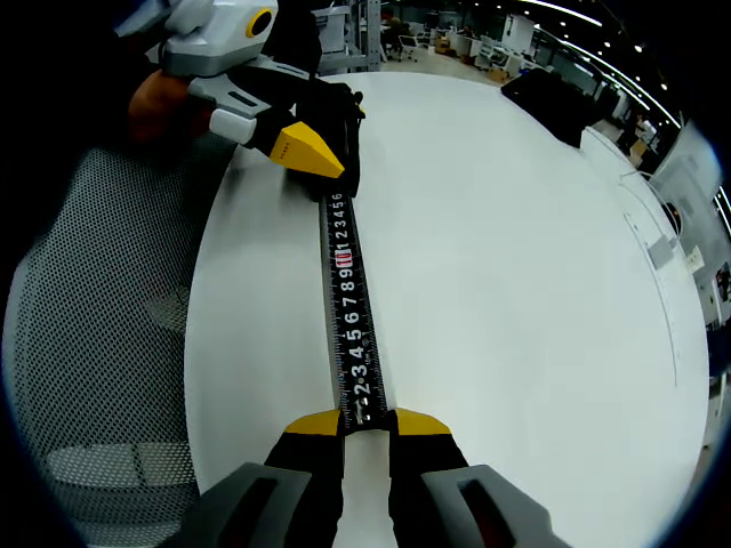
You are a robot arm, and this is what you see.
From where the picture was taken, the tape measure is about 12.1 centimeters away.
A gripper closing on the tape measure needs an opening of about 2.3 centimeters.
